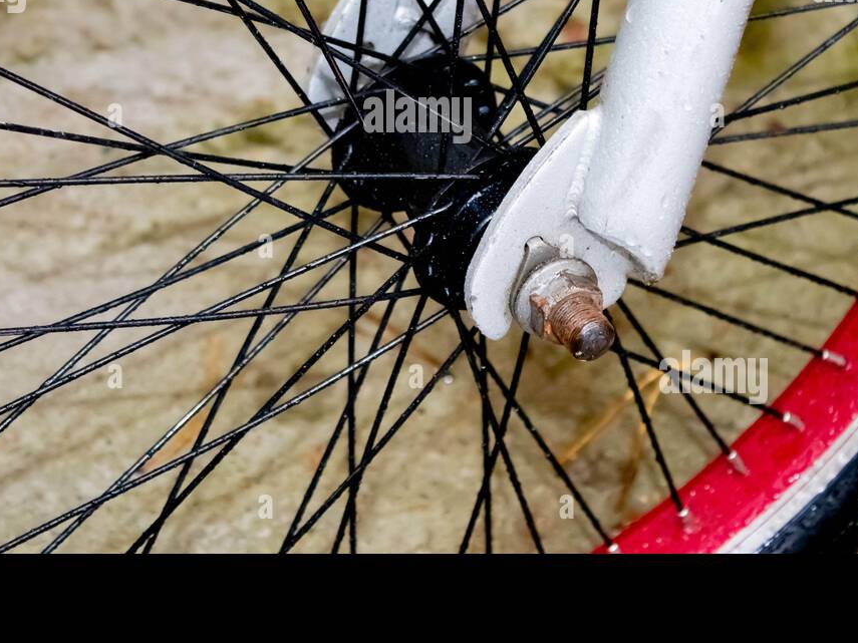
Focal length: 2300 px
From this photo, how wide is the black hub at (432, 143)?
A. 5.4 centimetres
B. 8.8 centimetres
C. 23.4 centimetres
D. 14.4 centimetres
A. 5.4 centimetres
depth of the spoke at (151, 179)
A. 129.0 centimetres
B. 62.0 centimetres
B. 62.0 centimetres
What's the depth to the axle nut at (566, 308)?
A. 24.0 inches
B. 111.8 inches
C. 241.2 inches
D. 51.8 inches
A. 24.0 inches
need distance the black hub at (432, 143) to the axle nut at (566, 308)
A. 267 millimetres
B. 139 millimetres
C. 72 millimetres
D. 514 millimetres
C. 72 millimetres
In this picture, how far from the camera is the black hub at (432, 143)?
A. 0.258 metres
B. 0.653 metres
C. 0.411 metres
B. 0.653 metres
